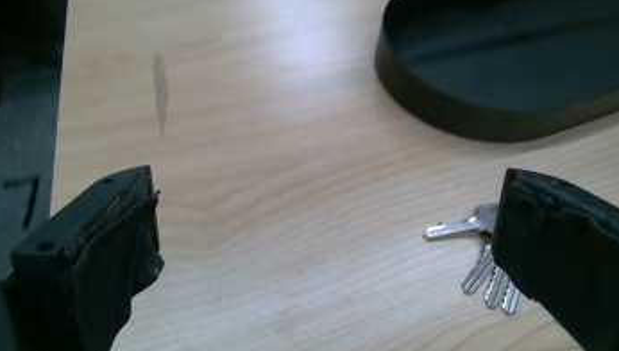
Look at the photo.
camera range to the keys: 20.4 centimetres
